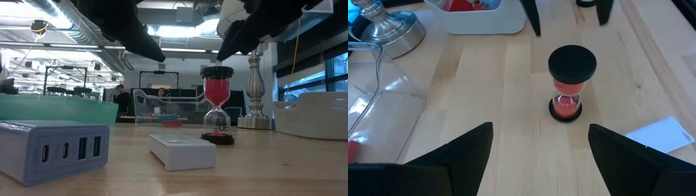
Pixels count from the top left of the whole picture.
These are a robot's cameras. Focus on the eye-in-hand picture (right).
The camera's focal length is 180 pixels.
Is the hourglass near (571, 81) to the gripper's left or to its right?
Right.

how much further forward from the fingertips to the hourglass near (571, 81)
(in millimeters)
About 64 mm.

